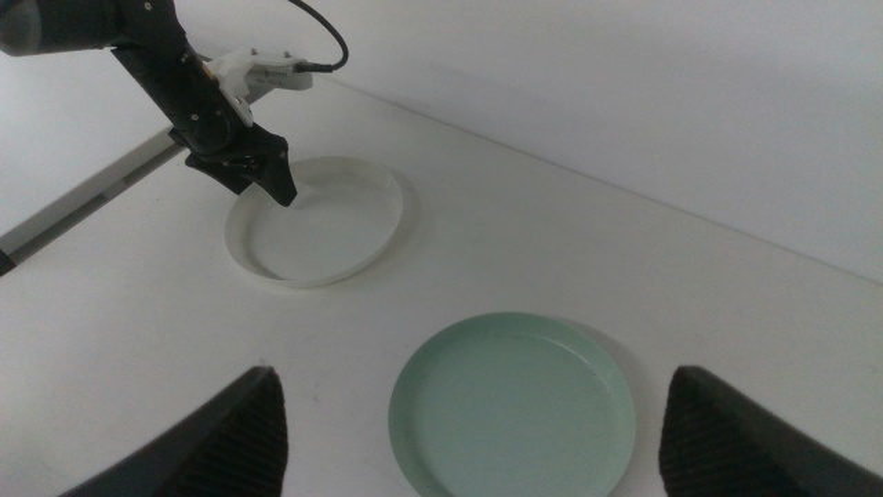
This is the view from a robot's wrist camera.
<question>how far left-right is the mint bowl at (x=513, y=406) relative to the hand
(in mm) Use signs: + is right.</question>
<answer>49</answer>
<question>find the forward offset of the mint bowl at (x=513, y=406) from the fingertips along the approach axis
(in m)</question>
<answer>0.322</answer>
